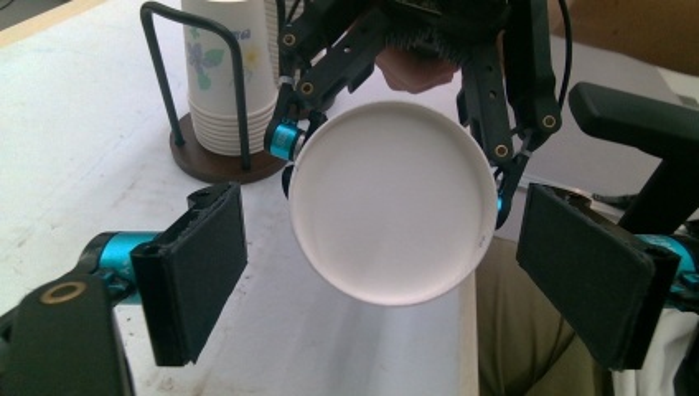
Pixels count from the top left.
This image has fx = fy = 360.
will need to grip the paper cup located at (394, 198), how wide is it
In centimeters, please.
5.9 centimeters

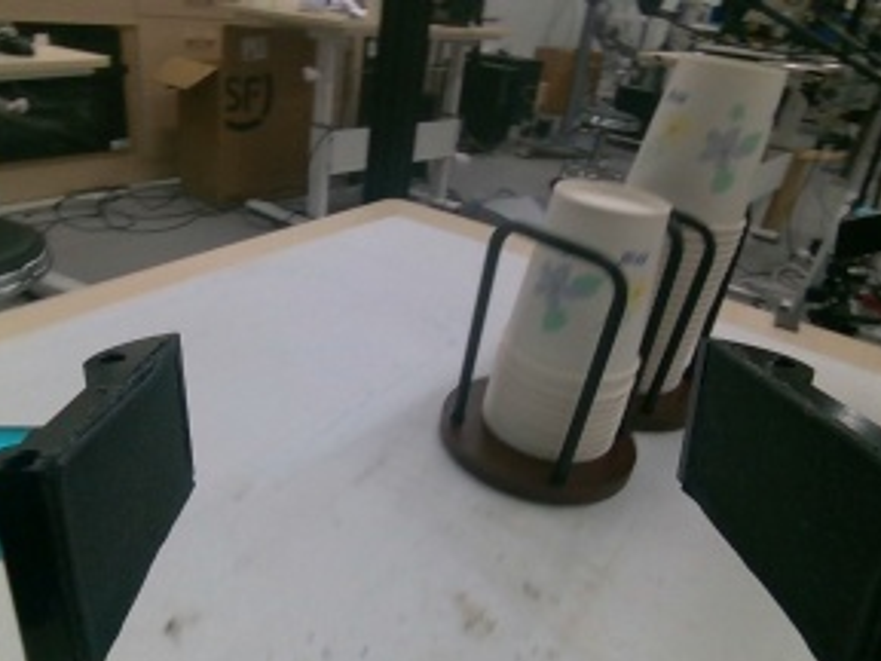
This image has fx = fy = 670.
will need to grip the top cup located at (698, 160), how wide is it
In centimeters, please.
5.9 centimeters

